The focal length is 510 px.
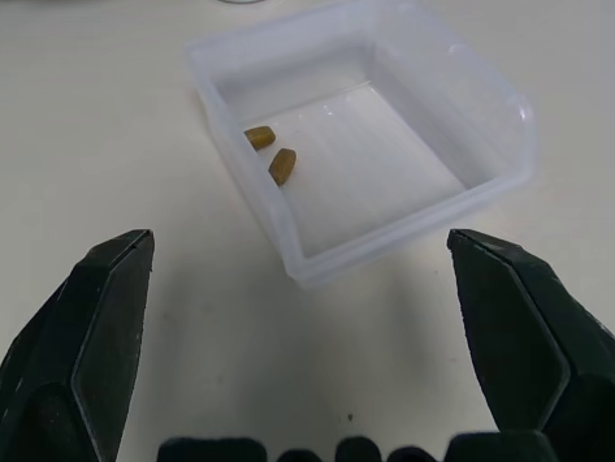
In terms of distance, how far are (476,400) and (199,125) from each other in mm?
168

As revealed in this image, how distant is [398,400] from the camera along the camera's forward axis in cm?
17.0

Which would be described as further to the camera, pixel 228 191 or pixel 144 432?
pixel 228 191

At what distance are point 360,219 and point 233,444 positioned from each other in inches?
6.24

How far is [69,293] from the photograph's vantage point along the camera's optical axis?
0.09 m

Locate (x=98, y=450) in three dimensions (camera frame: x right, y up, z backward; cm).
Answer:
(-3.5, -3.7, -8.4)

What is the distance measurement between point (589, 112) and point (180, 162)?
19.3 centimetres

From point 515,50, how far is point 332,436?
22.3 centimetres

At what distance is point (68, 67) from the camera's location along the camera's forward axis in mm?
273

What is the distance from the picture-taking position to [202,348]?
0.18 metres

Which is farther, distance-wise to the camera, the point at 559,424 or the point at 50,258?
the point at 50,258

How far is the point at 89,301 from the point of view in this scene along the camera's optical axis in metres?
0.09

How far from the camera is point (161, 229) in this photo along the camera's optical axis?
8.22 inches

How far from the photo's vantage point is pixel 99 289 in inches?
3.70

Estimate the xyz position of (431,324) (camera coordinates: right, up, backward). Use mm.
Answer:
(43, -33, -187)

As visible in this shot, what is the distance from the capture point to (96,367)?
86mm

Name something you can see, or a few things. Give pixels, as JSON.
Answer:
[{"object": "box", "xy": [501, 121]}]
